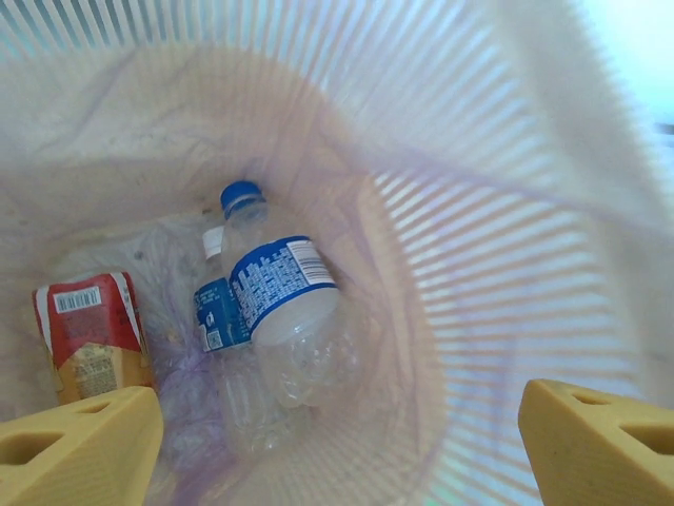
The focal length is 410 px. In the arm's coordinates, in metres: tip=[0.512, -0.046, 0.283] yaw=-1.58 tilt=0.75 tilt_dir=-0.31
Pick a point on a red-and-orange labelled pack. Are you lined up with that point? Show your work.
Red-and-orange labelled pack: at (93, 337)
Where the gripper would land if it went straight down: (265, 374)
Error right in the image ≈ -0.104 m
Error up in the image ≈ 0.020 m
Image right, in the arm's axes = (cos(yaw), sin(yaw)) = (cos(-1.58), sin(-1.58)) = (-0.009, -1.000)
Image up, in the arm's axes = (-sin(yaw), cos(yaw)) = (1.000, -0.009)
Move = error right × image right + error up × image up = -0.104 × (-0.009, -1.000) + 0.020 × (1.000, -0.009) = (0.021, 0.104) m
New position = tip + move = (0.512, -0.046) + (0.021, 0.104) = (0.533, 0.058) m
Length of the move = √(0.021² + 0.104²) = 0.106 m
Lined up (within 0.02 m)? 0.106 ≥ 0.02, so no
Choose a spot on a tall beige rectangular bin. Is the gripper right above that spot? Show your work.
Tall beige rectangular bin: at (506, 211)
Where the gripper would land if it went straight down: (265, 374)
Error right in the image ≈ 0.051 m
Error up in the image ≈ 0.050 m
Image right, in the arm's axes = (cos(yaw), sin(yaw)) = (cos(-1.58), sin(-1.58)) = (-0.009, -1.000)
Image up, in the arm's axes = (-sin(yaw), cos(yaw)) = (1.000, -0.009)
Move = error right × image right + error up × image up = 0.051 × (-0.009, -1.000) + 0.050 × (1.000, -0.009) = (0.050, -0.051) m
New position = tip + move = (0.512, -0.046) + (0.050, -0.051) = (0.562, -0.097) m
Length of the move = √(0.050² + (-0.051)²) = 0.071 m
Lined up (within 0.02 m)? 0.071 ≥ 0.02, so no
